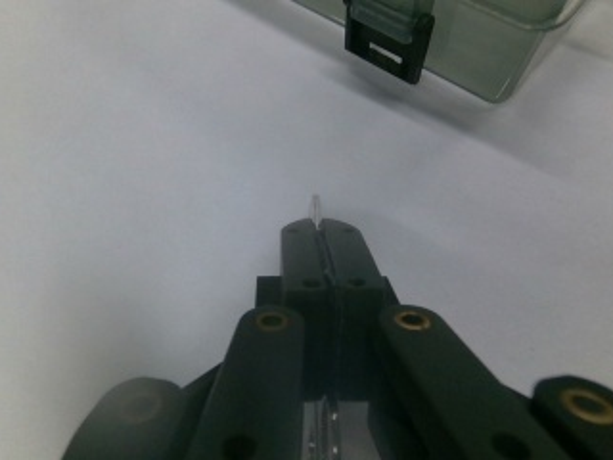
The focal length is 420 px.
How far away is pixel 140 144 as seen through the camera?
0.470 feet

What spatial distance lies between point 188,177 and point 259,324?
0.265 ft

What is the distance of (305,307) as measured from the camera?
0.251ft

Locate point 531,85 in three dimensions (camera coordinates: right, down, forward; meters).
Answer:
(0.069, -0.045, 0.133)

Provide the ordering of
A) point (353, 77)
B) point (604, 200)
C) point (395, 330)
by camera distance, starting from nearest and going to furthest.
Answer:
point (395, 330), point (604, 200), point (353, 77)

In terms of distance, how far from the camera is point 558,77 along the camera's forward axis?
13.3 cm

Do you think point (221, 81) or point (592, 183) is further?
point (221, 81)

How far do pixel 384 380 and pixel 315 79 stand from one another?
106mm

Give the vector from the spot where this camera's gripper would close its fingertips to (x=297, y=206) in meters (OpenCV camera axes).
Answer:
(-0.005, -0.014, 0.015)

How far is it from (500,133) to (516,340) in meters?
0.060

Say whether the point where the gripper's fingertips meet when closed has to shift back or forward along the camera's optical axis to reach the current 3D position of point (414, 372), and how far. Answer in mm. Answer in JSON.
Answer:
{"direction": "back", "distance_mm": 54}

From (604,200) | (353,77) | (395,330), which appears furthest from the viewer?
(353,77)

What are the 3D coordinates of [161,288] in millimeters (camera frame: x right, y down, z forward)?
(-44, 18, 124)

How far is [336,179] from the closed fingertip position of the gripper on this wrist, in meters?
0.029

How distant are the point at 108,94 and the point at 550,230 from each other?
0.154 meters

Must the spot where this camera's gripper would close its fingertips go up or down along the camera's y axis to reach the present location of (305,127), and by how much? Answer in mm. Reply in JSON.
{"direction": "up", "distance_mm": 40}

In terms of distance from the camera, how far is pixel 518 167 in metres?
0.124

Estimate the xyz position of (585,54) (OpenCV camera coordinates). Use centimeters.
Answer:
(8.6, -5.4, 13.4)

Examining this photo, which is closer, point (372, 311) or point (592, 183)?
point (372, 311)

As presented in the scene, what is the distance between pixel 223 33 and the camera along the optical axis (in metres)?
0.156

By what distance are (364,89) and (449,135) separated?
31 mm

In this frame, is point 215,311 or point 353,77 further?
point 353,77

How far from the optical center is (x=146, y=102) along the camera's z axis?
149 millimetres

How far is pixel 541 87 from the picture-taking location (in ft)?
0.433

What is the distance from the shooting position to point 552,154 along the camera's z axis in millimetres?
124

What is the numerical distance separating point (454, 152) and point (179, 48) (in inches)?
4.24

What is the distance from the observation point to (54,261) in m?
0.132
